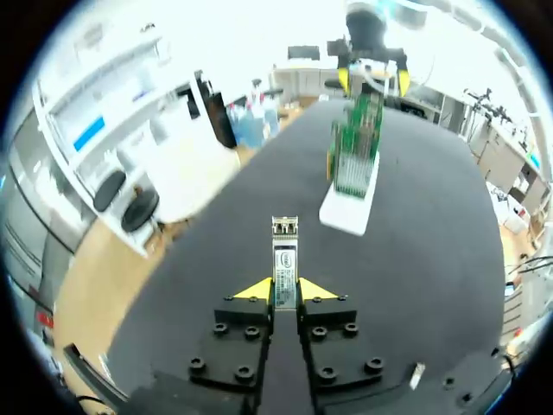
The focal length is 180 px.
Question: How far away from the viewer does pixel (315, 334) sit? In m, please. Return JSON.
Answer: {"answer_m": 0.059}

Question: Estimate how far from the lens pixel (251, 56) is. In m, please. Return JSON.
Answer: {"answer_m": 1.852}

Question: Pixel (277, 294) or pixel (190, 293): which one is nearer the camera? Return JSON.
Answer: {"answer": "pixel (277, 294)"}

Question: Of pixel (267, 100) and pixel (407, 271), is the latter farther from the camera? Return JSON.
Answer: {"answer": false}

